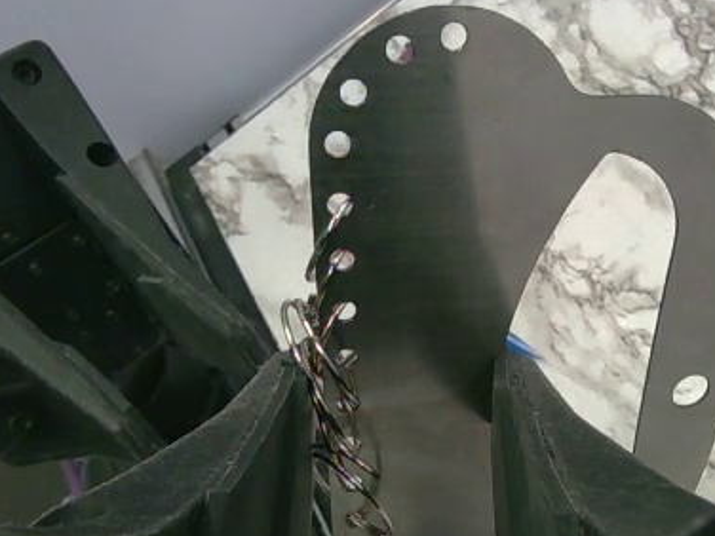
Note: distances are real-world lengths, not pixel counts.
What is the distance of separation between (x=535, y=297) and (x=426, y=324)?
1.166ft

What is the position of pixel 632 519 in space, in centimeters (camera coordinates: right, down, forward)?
(2.5, 2.3, 6.4)

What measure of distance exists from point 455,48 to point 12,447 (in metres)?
0.18

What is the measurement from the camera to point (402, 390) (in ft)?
0.46

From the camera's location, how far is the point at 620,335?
433mm

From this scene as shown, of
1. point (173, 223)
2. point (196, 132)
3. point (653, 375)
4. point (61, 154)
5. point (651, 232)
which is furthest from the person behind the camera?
point (196, 132)

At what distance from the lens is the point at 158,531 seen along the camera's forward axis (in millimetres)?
65

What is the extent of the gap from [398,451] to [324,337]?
0.03 meters

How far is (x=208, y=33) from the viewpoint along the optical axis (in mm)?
698

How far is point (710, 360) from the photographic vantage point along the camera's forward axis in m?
0.14

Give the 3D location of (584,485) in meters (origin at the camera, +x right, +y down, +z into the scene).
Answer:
(0.024, 0.023, 0.078)

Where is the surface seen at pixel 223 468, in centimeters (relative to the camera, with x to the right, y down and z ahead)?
(-1.5, 2.3, 8.9)

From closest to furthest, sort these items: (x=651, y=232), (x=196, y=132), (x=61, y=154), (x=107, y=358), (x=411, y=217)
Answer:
1. (x=411, y=217)
2. (x=61, y=154)
3. (x=107, y=358)
4. (x=651, y=232)
5. (x=196, y=132)

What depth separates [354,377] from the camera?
0.450ft

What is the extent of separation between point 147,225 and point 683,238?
14.5 centimetres

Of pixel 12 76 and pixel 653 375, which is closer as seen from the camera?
pixel 653 375

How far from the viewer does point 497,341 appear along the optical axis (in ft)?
0.44

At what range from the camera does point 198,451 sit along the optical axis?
0.10m

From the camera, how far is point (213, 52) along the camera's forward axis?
713mm

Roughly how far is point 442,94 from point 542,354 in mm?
365

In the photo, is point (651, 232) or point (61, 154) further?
point (651, 232)

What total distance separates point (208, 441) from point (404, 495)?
6.4 cm
